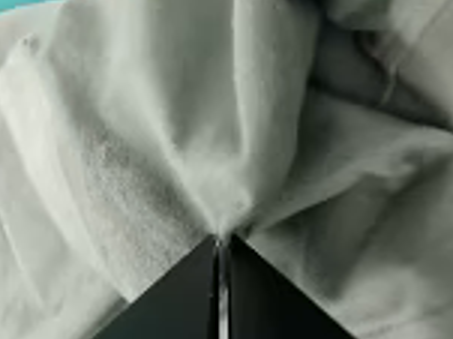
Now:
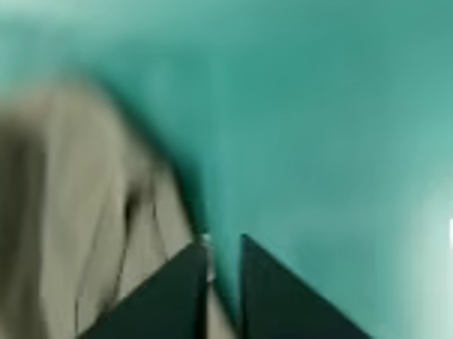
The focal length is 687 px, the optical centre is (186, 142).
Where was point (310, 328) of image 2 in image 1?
on the gripper
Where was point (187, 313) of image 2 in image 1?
on the gripper
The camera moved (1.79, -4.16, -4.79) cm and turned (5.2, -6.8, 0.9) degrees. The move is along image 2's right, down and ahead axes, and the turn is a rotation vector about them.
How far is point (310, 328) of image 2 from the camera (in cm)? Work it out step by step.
Match in image 1: it moves with the camera, so can't triangulate
Depth ≈ 11.3 cm
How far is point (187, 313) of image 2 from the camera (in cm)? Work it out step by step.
Match in image 1: it moves with the camera, so can't triangulate
Depth ≈ 12.1 cm
